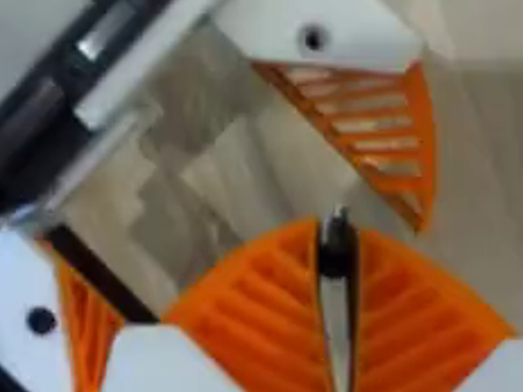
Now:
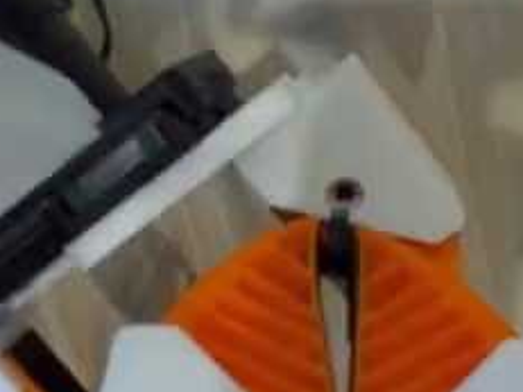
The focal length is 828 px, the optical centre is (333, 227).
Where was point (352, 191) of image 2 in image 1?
[318, 40]
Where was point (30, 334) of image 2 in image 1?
[63, 228]
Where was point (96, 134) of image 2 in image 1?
[86, 1]
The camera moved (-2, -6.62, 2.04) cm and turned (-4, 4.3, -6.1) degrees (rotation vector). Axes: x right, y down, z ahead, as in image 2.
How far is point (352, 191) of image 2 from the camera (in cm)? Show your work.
Same point in image 1: (318, 40)
Lens distortion: small
Corrected for the turn = (318, 40) rotated by (4, -4.3, 6.1) degrees = (278, -26)
Parallax in y = -26 − 191 = -217 px
Pixels from centre = -26 − 227 = -253 px
Depth = (focal length × move down − pixels from centre × move ahead) ÷ parallax = (828 × (-6.62) − (-253) × 2.04) ÷ (-217) = (-5481.36 − (-516.12)) ÷ (-217) = -4965.24 ÷ (-217) = 22.9 cm
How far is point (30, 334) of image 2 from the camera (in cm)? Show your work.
Same point in image 1: (63, 228)
Lens distortion: small
Corrected for the turn = (63, 228) rotated by (4, -4.3, 6.1) degrees = (-4, 136)
Parallax in y = 136 − 334 = -198 px
Pixels from centre = 136 − 227 = -91 px
Depth = (focal length × move down − pixels from centre × move ahead) ÷ parallax = (828 × (-6.62) − (-91) × 2.04) ÷ (-198) = (-5481.36 − (-185.64)) ÷ (-198) = -5295.72 ÷ (-198) = 26.7 cm
